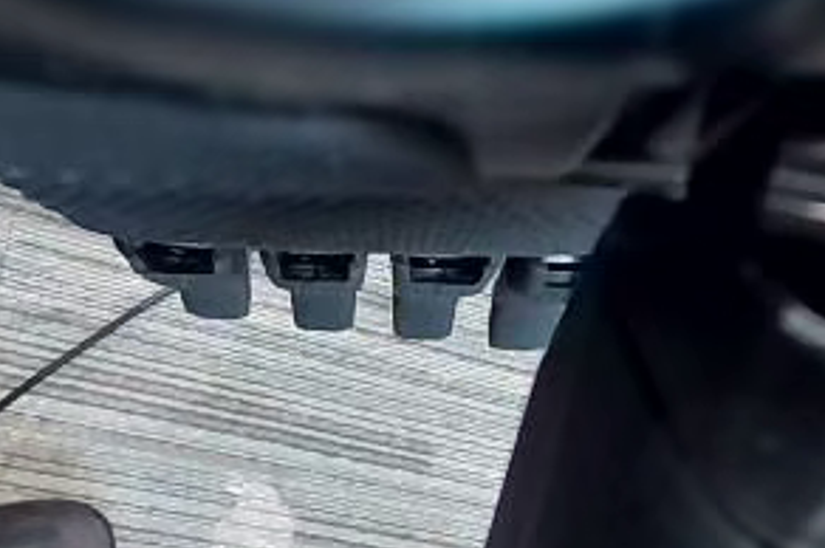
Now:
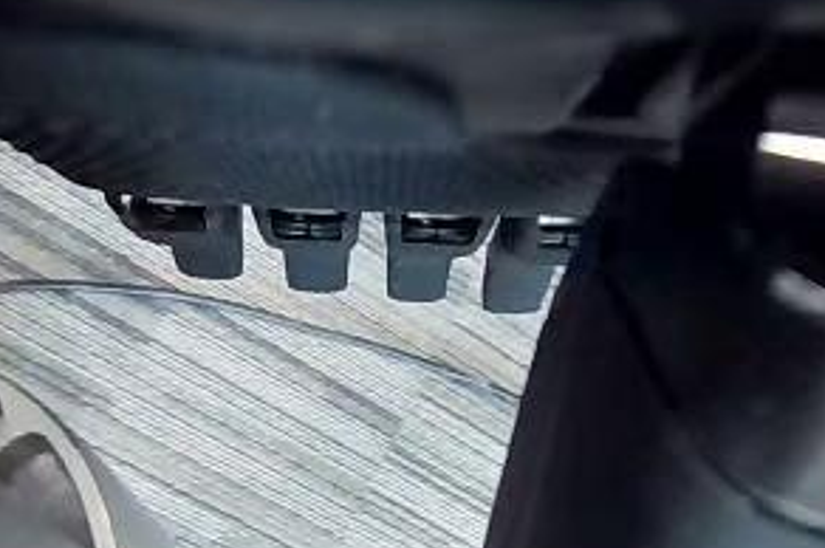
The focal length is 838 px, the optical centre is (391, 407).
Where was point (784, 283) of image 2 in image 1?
on the gripper
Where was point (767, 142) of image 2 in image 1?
moved
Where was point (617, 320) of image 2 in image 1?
on the gripper
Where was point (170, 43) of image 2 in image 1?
on the gripper
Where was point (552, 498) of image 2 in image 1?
on the gripper
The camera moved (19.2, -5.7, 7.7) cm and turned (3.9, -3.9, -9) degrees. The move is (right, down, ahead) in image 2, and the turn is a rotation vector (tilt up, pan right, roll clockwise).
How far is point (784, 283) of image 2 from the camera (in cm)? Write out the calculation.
Match in image 1: it moves with the camera, so can't triangulate
Estimated depth ≈ 4.2 cm
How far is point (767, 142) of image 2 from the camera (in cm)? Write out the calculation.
Match in image 1: it moved, so can't triangulate
Estimated depth ≈ 4.7 cm
